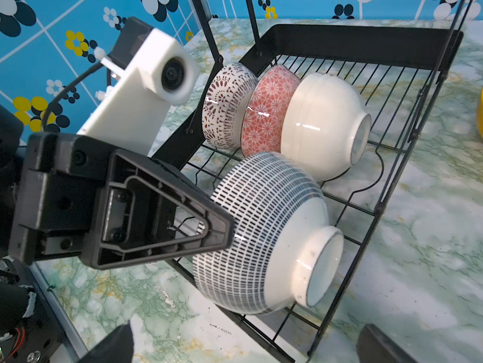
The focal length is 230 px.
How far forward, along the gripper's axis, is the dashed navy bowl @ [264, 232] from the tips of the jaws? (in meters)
roughly 0.048 meters
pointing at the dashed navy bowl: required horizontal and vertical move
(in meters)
right 0.013 meters, up 0.017 meters
